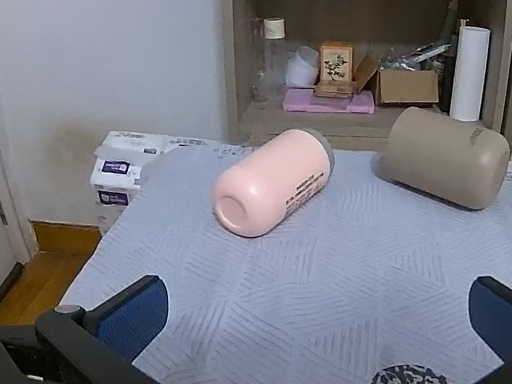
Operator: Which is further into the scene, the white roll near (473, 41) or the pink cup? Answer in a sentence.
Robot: Between the white roll near (473, 41) and the pink cup, the more distant from the lens is the white roll.
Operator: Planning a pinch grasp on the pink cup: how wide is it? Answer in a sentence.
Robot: The pink cup has a width of 58 millimetres.
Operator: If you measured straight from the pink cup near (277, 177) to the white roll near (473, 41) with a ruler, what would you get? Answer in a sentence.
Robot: A string stretched from the pink cup near (277, 177) to the white roll near (473, 41) would measure 582 millimetres.
